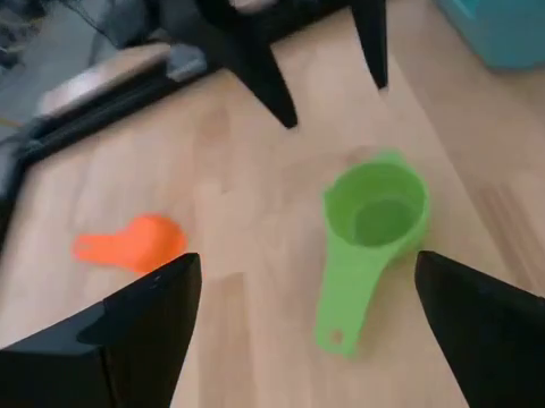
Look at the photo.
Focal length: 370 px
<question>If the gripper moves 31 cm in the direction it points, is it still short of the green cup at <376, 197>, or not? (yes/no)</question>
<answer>no</answer>
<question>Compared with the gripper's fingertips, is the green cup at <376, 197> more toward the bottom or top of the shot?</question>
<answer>top</answer>
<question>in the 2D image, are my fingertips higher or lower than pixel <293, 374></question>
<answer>higher</answer>
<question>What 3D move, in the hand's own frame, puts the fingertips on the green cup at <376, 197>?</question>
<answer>right 5.4 cm / down 2.5 cm / forward 14.5 cm</answer>
